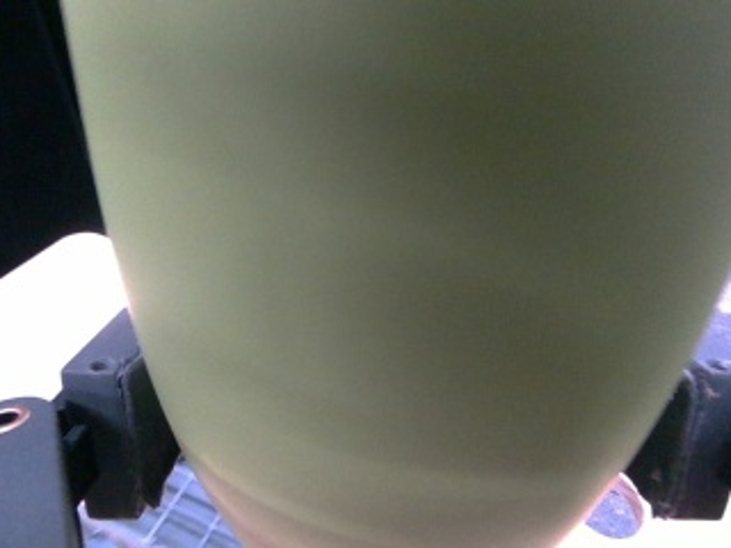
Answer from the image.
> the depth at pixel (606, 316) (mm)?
48
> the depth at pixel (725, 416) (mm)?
71
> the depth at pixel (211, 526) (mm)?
296
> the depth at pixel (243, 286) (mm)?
48
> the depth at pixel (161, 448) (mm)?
76
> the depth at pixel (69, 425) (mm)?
69
